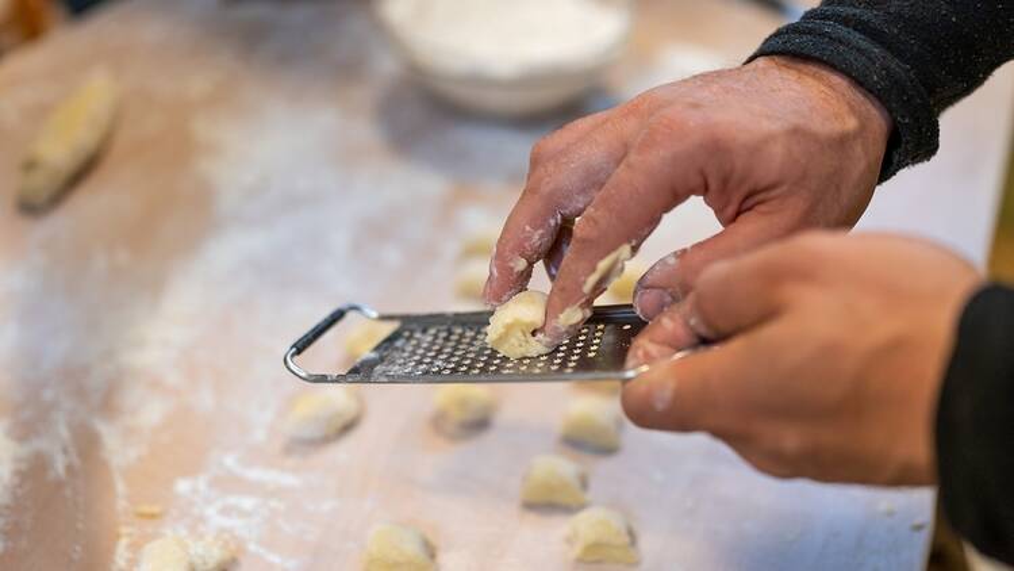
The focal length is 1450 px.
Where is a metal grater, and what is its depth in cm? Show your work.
Pixel: (472, 352)
Edges: (285, 355), (629, 347)
Span in the image = √((629 − 285)² + (355 − 347)²) = 344 px
True span ≈ 13.4 cm
Depth = focal length × true span / span in the image = 1450 × 13.4 / 344 = 56.5 cm
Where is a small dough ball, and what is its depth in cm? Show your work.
Pixel: (322, 413)
Edges: (285, 426), (360, 401)
Span in the image = √((360 − 285)² + (426 − 401)²) = 79 px
True span ≈ 3.6 cm
Depth = focal length × true span / span in the image = 1450 × 3.6 / 79 = 66.1 cm
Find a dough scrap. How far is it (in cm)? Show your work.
Pixel: (68, 142)
Edges: (25, 209), (110, 77)
Span in the image = √((110 − 25)² + (209 − 77)²) = 157 px
True span ≈ 9.1 cm
Depth = focal length × true span / span in the image = 1450 × 9.1 / 157 = 84.0 cm
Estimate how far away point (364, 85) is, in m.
0.959
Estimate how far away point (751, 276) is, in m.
0.463
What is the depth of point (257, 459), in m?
0.661
